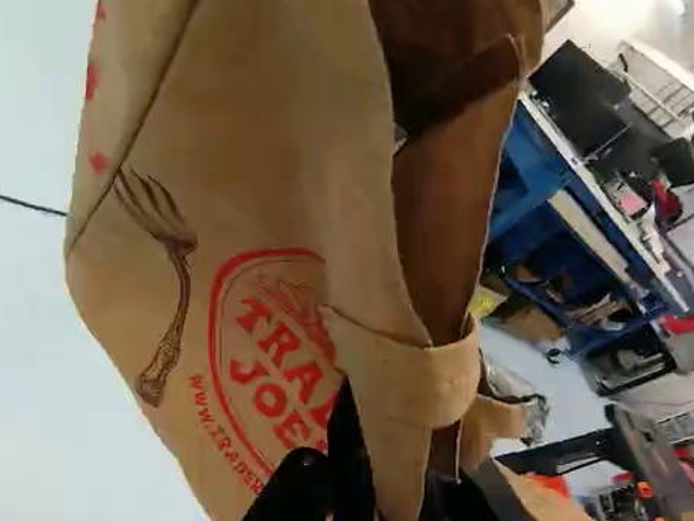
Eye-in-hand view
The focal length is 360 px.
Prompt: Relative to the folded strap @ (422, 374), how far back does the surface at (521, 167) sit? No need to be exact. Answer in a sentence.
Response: My estimate is 1.5 m.

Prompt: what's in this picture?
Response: A black gripper is at a brown paper Trader Joe's bag, with a cluttered workshop and a blue workbench in the background.

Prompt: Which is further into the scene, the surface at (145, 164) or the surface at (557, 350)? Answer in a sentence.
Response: That's the surface at (557, 350).

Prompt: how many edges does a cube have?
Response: 12

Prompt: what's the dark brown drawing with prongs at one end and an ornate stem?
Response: a fork

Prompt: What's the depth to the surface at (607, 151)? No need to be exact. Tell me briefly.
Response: Looks like 1.6 m.

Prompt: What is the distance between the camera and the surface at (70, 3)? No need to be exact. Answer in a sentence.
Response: That's 1.6 m.

